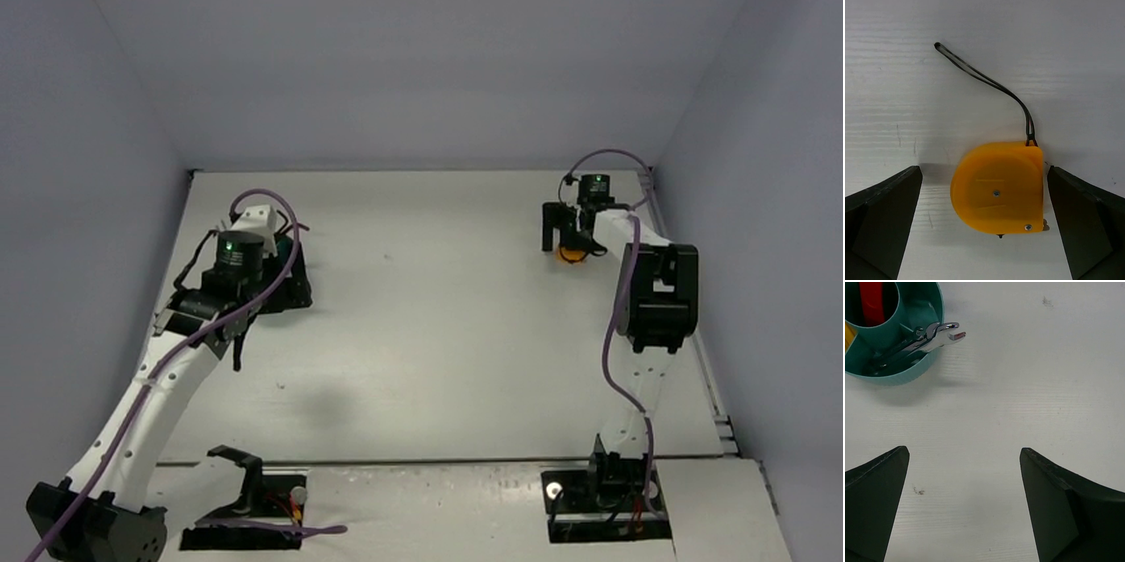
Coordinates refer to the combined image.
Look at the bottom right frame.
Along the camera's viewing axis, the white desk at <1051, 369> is 37.2 cm out.
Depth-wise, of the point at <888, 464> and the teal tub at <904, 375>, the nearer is the point at <888, 464>.
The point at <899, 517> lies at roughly 32.6 cm from the camera.
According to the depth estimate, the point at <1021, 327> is 36.1 cm from the camera.
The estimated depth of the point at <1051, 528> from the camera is 9.3 cm.
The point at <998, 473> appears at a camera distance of 35.6 cm.
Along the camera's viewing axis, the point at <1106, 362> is 39.1 cm out.
